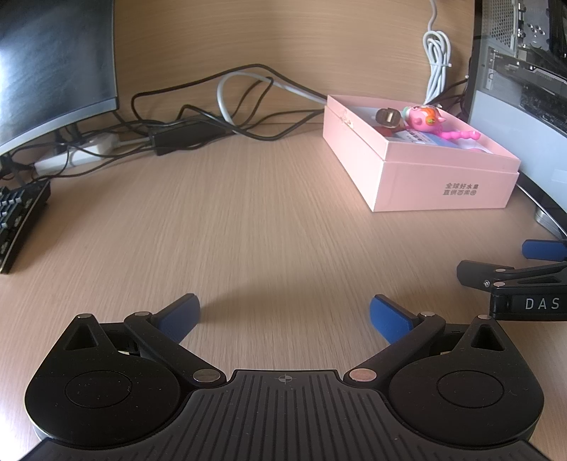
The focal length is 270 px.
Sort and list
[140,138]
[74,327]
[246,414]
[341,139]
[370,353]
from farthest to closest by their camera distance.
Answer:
[140,138] → [341,139] → [370,353] → [74,327] → [246,414]

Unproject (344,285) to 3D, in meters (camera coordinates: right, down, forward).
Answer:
(0.040, 0.034, 0.171)

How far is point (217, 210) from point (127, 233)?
3.45 inches

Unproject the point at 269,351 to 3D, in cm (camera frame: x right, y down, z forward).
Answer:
(-0.8, 6.4, 13.6)

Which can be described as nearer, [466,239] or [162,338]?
[162,338]

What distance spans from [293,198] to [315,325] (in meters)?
0.14

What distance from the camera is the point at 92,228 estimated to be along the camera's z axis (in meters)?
0.22

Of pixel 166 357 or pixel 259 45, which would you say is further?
pixel 259 45

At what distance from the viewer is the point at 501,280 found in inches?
4.83

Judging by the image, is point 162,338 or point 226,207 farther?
point 226,207

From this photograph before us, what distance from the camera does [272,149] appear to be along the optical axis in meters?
0.34

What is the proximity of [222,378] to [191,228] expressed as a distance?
17.3cm

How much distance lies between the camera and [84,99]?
9.04 inches

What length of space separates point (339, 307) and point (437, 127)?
0.888 feet

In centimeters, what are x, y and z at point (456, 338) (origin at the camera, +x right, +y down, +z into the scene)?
(6.4, 3.9, 7.9)

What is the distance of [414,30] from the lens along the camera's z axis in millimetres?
318

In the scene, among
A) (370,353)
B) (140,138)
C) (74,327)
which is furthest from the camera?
(140,138)

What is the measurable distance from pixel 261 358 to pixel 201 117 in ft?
1.09

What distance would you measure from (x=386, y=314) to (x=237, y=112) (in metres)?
0.40

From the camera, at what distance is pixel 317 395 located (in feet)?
0.18

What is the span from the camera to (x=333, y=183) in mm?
273

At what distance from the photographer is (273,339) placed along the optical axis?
0.465 feet

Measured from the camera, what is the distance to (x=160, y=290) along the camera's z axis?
166mm
